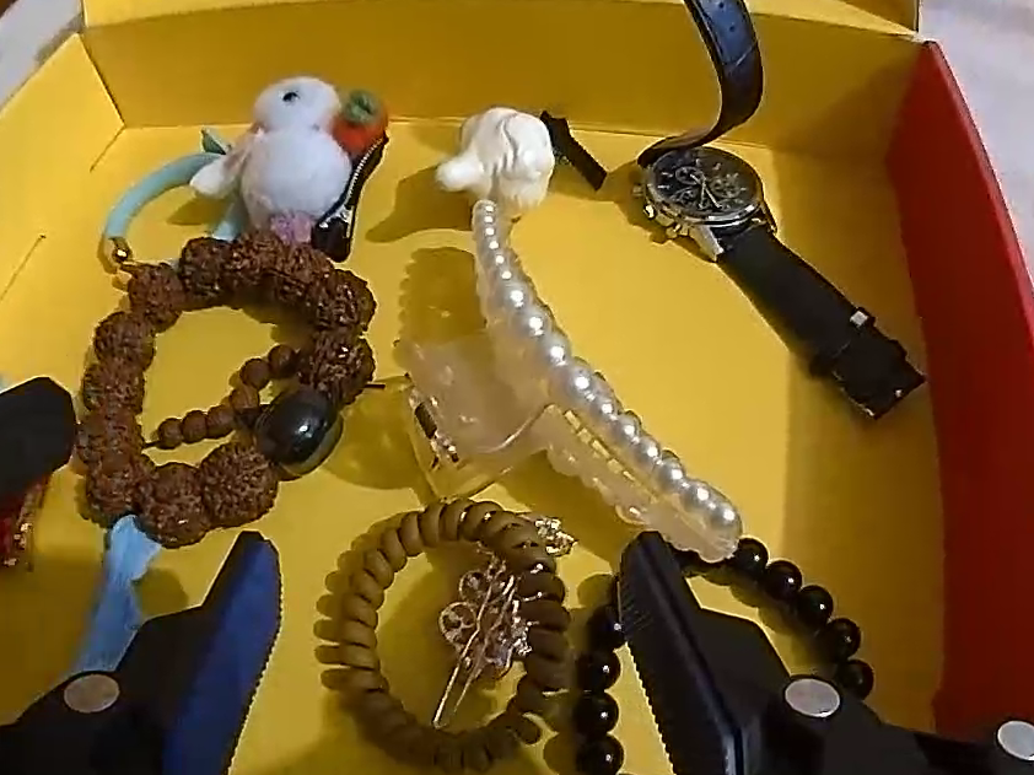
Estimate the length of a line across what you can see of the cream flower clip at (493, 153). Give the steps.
Actual span ~ 2.8 cm
Opposite edges: (459, 138), (550, 180)
Span in the image = sqrt((550 - 459)**2 + (180 - 138)**2) = 100 px
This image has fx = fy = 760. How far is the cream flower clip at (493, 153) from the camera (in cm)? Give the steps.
Distance from the camera = focal length * actual span / span in the image = 760 * 2.8 / 100 = 21.3 cm
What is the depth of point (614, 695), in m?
0.145
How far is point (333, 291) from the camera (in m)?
0.199
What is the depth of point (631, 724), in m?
0.141
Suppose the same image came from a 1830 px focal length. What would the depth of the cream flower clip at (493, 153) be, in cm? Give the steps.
Distance from the camera = focal length * actual span / span in the image = 1830 * 2.8 / 100 = 51.2 cm
